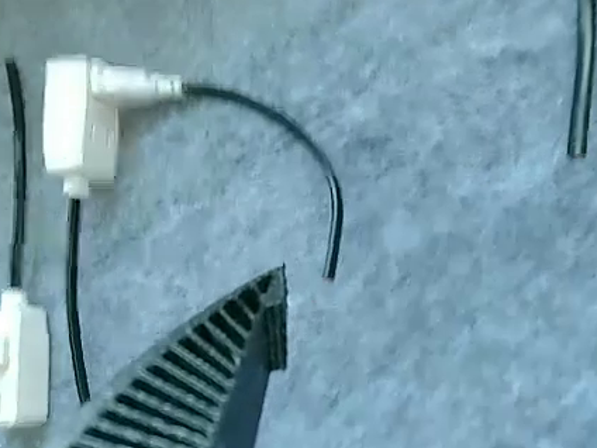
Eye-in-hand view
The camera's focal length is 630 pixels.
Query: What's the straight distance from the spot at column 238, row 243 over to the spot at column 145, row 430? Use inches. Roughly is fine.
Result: approximately 6 inches
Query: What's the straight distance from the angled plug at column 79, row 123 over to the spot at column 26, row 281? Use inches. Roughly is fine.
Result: approximately 3 inches
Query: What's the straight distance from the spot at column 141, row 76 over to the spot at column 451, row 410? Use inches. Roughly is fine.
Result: approximately 7 inches
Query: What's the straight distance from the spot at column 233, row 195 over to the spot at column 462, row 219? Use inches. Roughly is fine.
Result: approximately 4 inches
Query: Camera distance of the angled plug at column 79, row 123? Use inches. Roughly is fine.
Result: approximately 10 inches
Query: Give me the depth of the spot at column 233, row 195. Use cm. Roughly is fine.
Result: approximately 25 centimetres
